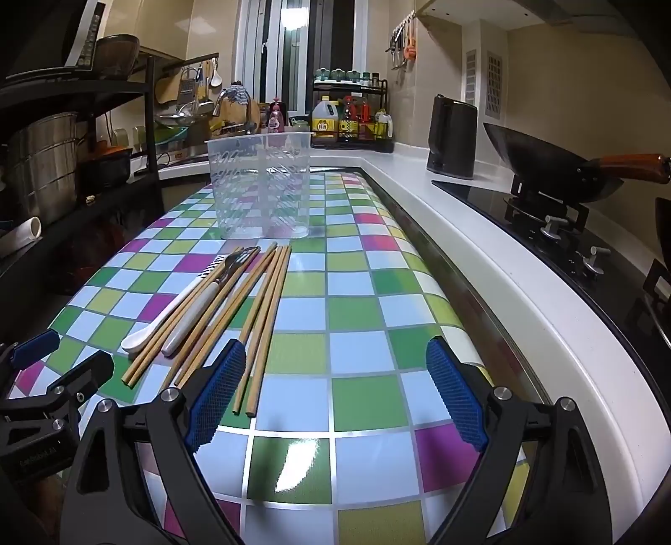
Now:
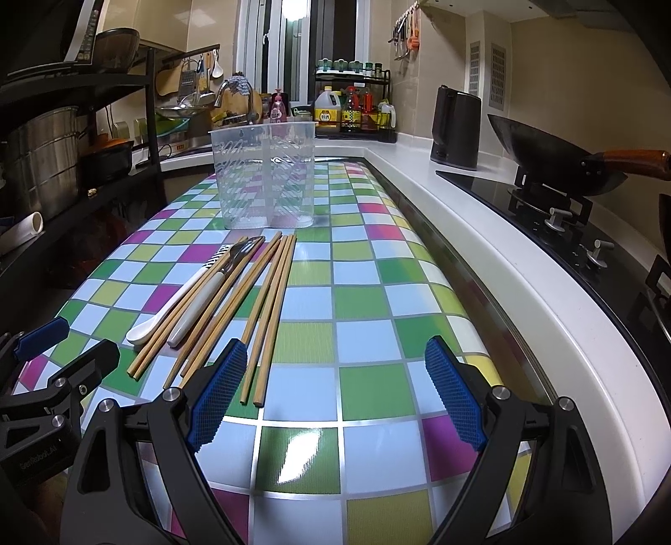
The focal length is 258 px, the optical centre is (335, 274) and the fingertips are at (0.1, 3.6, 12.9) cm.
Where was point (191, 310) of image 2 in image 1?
[186, 320]
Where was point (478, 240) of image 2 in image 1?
[472, 251]
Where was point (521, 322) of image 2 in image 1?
[517, 331]
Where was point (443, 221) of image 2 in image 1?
[439, 231]
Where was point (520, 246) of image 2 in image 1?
[516, 255]
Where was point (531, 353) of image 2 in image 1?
[526, 362]
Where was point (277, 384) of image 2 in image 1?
[269, 394]
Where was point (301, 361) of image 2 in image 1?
[294, 371]
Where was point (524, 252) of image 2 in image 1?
[519, 261]
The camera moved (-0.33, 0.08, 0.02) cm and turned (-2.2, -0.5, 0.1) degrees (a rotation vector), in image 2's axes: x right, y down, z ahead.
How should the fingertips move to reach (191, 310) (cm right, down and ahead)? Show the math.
Same point in image 1: (186, 320)
Lens distortion: too large to triangulate
Depth ≈ 20.3 cm
Right of the camera ≈ -12.8 cm
Down from the camera ≈ 3.2 cm
Offset = (right, down, depth) - fingertips = (-12.8, 3.2, 20.3) - (0.1, 3.6, 12.9) = (-12.9, -0.4, 7.4) cm
Between the fingers? no
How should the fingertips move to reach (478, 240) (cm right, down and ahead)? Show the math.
Same point in image 1: (472, 251)
Lens distortion: too large to triangulate
Depth ≈ 24.5 cm
Right of the camera ≈ 15.4 cm
Down from the camera ≈ -3.7 cm
Offset = (right, down, depth) - fingertips = (15.4, -3.7, 24.5) - (0.1, 3.6, 12.9) = (15.3, -7.3, 11.6) cm
Between the fingers? no
